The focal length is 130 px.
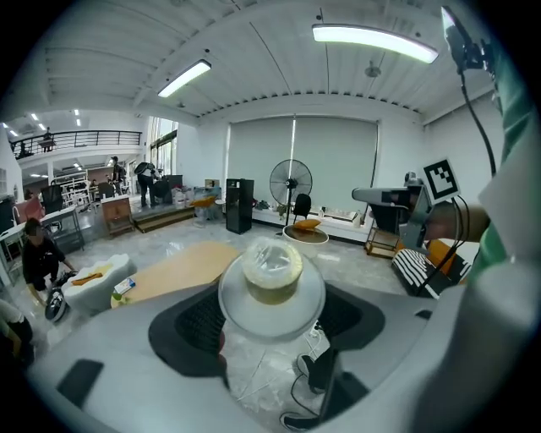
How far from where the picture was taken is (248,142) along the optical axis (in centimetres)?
304.2

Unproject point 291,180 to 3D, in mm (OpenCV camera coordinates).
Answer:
(364, -614, 2111)

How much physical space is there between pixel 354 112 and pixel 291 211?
8.404 feet

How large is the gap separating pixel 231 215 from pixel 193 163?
2.752m

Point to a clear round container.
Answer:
(272, 273)

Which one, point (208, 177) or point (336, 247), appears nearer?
point (336, 247)

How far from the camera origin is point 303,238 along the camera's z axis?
5.215 feet

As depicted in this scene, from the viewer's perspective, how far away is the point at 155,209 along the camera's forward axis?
9.515ft

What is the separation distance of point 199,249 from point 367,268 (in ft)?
7.543

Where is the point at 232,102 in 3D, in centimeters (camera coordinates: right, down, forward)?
(-92.5, -279.7, 244.8)

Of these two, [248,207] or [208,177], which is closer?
[248,207]

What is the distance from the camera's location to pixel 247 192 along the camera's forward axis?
2464mm

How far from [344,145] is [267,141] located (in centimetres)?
176.3

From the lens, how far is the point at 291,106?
2.301 meters

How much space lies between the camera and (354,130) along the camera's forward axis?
2095 millimetres

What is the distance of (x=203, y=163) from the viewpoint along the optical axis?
3530 mm

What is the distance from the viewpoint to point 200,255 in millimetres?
992

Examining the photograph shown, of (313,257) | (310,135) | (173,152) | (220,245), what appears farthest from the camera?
(173,152)
